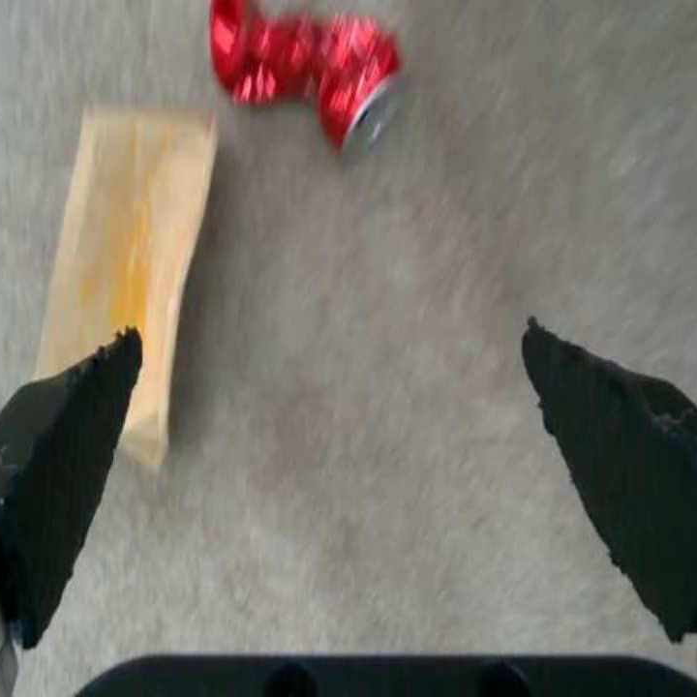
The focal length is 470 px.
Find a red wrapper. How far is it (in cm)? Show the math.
Pixel: (340, 64)
Edge pixels: (213, 62), (394, 90)
Size in the image = √((394 − 213)² + (90 − 62)²) = 183 px
Real size ≈ 11.3 cm
Distance = focal length × real size ÷ size in the image = 470 × 11.3 ÷ 183 = 29.0 cm
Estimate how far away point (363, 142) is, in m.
0.318
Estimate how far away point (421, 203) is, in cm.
30.8
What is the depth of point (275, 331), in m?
0.319
